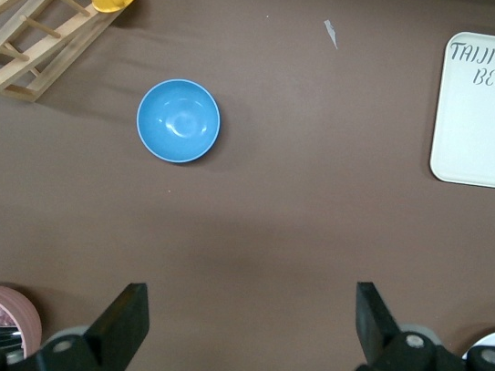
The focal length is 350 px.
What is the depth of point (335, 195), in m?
0.627
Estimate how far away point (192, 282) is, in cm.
63.0
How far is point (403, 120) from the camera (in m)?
0.625
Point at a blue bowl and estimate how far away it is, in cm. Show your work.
Location: (178, 115)
Edges: (137, 121), (220, 121)
Apparent span = 220 - 137 = 83 px
Actual span ≈ 13.4 cm
Depth = focal length × actual span / apparent span = 350 × 13.4 / 83 = 56.5 cm
